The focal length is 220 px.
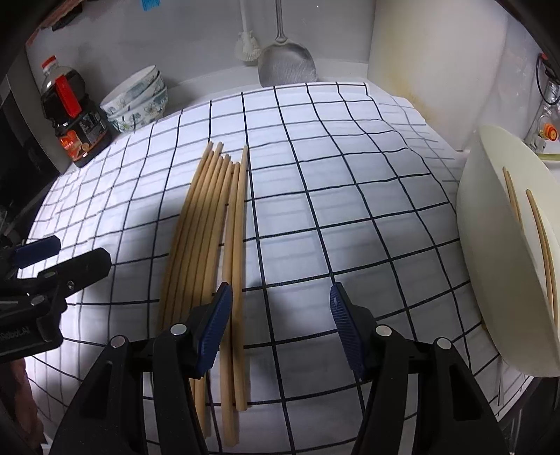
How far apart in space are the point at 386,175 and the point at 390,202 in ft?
0.113

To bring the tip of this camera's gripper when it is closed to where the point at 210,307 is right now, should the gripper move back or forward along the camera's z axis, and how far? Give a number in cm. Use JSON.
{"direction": "back", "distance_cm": 3.6}

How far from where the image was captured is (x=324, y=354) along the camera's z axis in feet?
0.390

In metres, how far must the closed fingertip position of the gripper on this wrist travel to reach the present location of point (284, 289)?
0.014

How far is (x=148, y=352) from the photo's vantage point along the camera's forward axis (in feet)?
0.209

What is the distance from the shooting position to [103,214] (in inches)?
7.64

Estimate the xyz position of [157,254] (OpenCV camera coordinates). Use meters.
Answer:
(-0.106, 0.014, 0.163)

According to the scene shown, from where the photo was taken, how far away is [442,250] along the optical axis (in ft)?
0.472

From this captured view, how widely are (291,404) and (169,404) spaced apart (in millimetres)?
92

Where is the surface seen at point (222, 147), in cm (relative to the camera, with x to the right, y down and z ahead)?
(-6.7, -10.4, 22.8)

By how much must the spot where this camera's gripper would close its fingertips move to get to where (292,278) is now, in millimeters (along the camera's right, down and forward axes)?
(7, -9, 18)

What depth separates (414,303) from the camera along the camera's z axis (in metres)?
0.128

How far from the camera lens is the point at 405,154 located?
0.198 m

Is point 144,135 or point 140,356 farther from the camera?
point 144,135

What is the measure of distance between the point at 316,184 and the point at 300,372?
5.96 inches

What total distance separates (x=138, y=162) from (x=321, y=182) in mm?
242

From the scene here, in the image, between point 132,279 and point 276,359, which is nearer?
point 276,359

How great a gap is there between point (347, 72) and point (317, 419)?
0.536 metres

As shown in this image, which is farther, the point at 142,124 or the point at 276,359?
the point at 142,124

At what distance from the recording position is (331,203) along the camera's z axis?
0.580ft

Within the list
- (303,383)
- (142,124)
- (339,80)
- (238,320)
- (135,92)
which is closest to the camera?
(303,383)

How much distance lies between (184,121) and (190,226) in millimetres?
184

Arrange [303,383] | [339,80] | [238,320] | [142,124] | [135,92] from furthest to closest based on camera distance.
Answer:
[339,80] > [142,124] > [135,92] > [238,320] > [303,383]

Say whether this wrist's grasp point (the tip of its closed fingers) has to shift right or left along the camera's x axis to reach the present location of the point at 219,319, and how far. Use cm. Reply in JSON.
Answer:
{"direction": "left", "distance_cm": 3.0}

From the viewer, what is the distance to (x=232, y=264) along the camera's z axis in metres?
0.153

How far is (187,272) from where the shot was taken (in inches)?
5.95

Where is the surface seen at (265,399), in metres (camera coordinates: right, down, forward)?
(-0.010, 0.100, 0.105)
